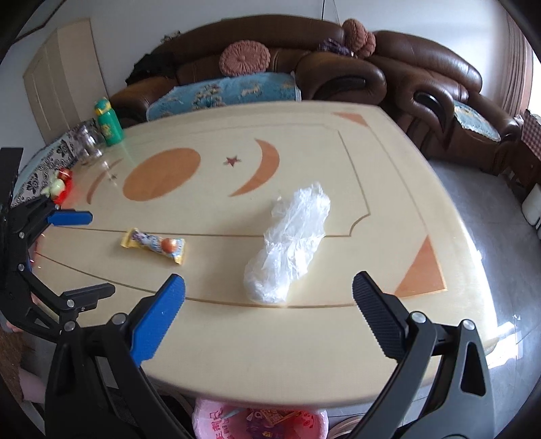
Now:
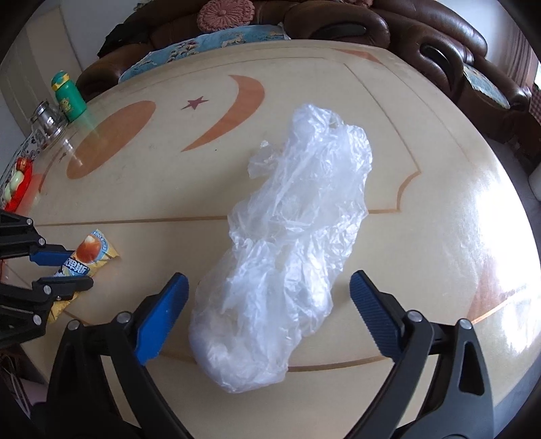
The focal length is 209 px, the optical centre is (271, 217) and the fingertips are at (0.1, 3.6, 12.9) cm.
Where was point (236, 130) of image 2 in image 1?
[263, 187]
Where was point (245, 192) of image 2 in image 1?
[272, 223]
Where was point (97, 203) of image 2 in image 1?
[168, 221]
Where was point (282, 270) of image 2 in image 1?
[286, 252]
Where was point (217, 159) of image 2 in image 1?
[252, 204]
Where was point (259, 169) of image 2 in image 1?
[277, 213]
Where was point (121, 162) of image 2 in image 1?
[183, 197]
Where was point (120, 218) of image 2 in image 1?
[191, 232]
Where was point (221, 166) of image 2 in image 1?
[255, 209]
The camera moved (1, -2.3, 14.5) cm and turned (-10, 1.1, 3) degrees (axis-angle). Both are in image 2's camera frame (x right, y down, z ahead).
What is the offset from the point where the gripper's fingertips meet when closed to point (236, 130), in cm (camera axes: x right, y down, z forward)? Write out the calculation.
Match in image 1: (263, 187)
Lens distortion: too large to triangulate
Depth ≈ 19.9 cm
Right of the camera ≈ -3.5 cm
Down from the camera ≈ -8.9 cm
From the fingertips = (right, down, depth) - fingertips = (-3.5, -8.9, 19.9) - (0.1, 3.6, 12.9) = (-3.6, -12.5, 7.0) cm
Between the fingers? no
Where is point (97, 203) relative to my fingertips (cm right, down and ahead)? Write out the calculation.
Match in image 1: (168, 221)
Lens distortion: too large to triangulate
Depth ≈ 17.3 cm
Right of the camera ≈ -19.6 cm
Down from the camera ≈ -1.5 cm
From the fingertips = (right, down, depth) - fingertips = (-19.6, -1.5, 17.3) - (0.1, 3.6, 12.9) = (-19.7, -5.1, 4.4) cm
Between the fingers? no
